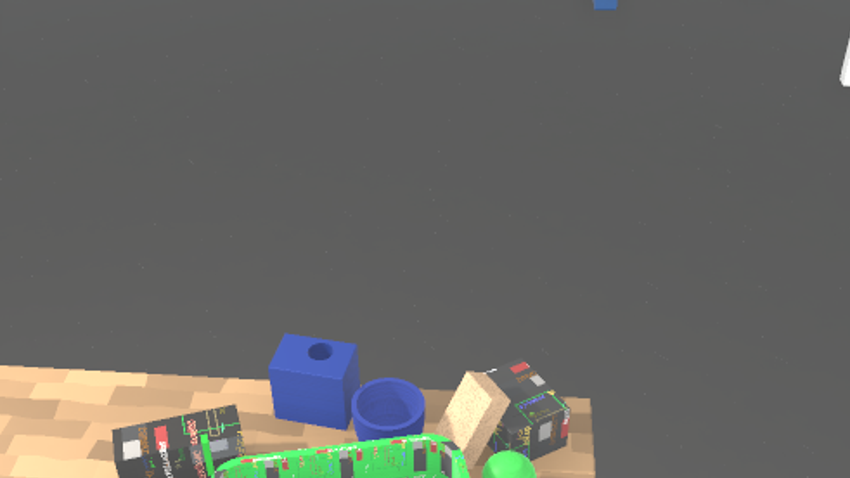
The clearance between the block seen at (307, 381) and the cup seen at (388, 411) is 12 millimetres.
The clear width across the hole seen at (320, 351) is 25 millimetres.
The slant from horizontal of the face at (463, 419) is 60°.
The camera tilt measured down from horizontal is 36°.
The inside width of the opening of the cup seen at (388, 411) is 59 millimetres.
